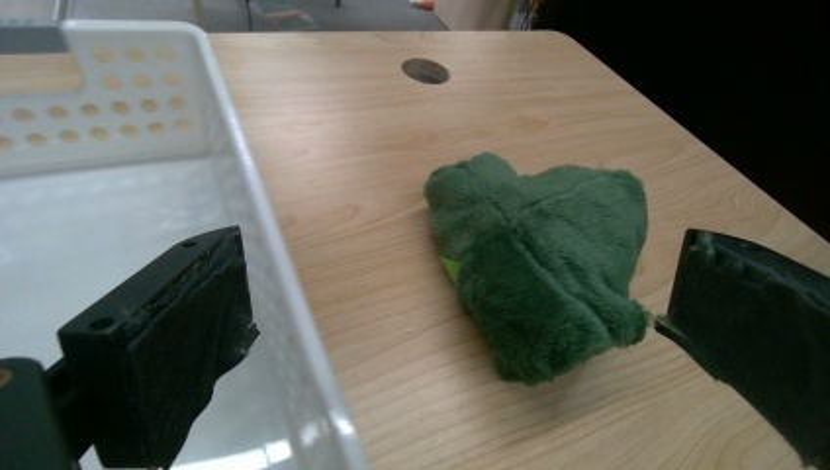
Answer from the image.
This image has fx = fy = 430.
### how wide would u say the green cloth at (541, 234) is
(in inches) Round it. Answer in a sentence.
Width-wise, the green cloth at (541, 234) comes in at 4 in.

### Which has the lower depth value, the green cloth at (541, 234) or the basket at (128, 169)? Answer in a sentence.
Checking the green cloth at (541, 234) against the basket at (128, 169), the one with less depth is the green cloth.

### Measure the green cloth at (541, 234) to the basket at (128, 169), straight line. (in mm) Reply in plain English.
Straight-line distance, the green cloth at (541, 234) to the basket at (128, 169): 252 mm.

